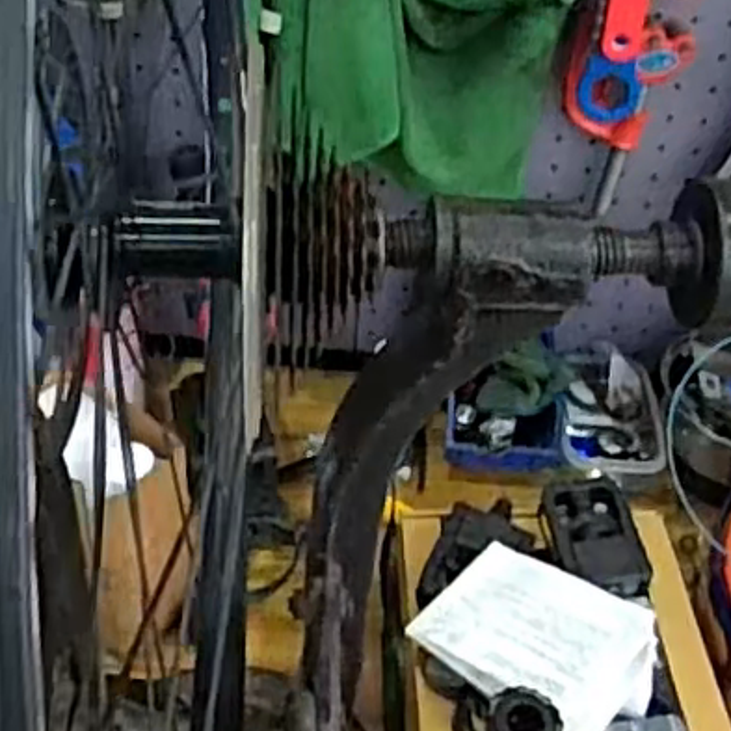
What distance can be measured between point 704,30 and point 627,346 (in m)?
0.323

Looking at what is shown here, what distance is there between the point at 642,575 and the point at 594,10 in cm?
43.8

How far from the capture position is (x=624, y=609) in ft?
2.451

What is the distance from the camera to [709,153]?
90.0cm

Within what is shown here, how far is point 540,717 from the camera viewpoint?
0.679m

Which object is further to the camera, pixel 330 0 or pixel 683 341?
pixel 683 341

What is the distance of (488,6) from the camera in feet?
2.500

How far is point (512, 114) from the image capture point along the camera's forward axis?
2.731 feet

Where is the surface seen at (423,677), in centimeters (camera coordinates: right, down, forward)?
(4.2, 22.0, 77.8)

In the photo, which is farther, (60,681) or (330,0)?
(330,0)

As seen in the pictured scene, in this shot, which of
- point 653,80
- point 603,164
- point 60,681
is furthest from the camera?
point 603,164

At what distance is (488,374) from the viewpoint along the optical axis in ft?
3.255

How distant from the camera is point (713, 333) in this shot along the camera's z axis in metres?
0.959

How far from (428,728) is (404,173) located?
0.409 m

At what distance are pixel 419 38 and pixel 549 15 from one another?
9.9cm

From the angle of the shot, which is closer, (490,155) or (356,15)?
(356,15)

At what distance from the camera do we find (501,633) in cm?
74.7

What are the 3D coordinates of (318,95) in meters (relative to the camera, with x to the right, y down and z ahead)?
(-0.035, -0.203, 0.792)

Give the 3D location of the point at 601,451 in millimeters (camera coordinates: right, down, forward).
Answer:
(227, 81, 1022)

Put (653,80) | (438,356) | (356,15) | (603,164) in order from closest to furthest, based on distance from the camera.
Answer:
(438,356), (356,15), (653,80), (603,164)

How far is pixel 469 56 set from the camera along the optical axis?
2.638 ft

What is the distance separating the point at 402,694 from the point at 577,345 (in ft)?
1.266
